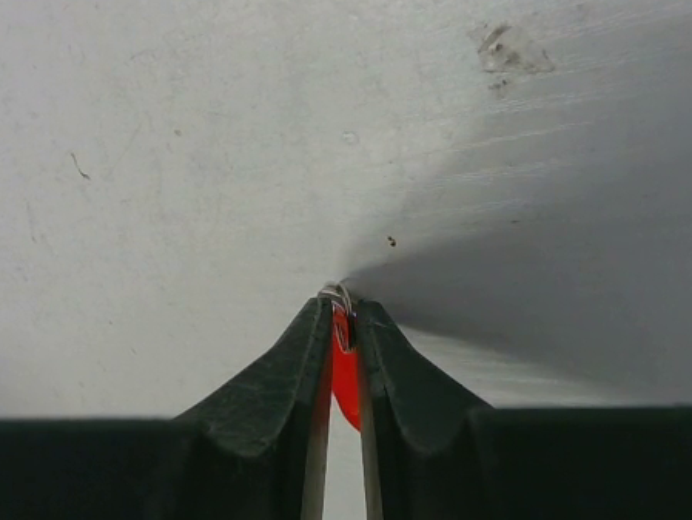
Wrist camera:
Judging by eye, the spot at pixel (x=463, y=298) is 0.136 metres from the camera.
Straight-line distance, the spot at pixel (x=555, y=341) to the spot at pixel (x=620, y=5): 0.069 metres.
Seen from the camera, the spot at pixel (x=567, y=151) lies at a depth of 0.104 metres.
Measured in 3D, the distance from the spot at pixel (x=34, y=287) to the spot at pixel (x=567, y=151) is 0.243 metres.
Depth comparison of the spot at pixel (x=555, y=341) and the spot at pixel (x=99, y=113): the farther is the spot at pixel (x=99, y=113).
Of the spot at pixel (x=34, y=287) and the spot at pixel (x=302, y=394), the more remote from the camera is the spot at pixel (x=34, y=287).
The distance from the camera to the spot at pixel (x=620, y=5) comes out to 0.086 metres.
